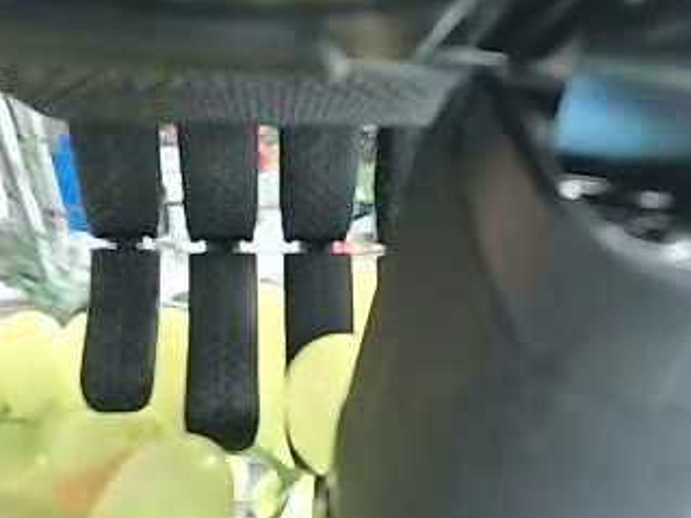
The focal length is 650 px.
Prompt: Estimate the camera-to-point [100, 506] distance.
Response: 93 mm

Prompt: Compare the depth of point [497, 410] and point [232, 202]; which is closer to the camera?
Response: Point [497, 410]

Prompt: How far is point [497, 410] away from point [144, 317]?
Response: 90 mm

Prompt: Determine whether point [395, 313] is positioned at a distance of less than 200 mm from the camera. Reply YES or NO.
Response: YES

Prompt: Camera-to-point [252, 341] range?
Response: 135 mm

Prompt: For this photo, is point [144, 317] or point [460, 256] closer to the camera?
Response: Point [460, 256]

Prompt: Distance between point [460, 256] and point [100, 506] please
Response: 68 mm

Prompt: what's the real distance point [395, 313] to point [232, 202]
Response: 81 mm

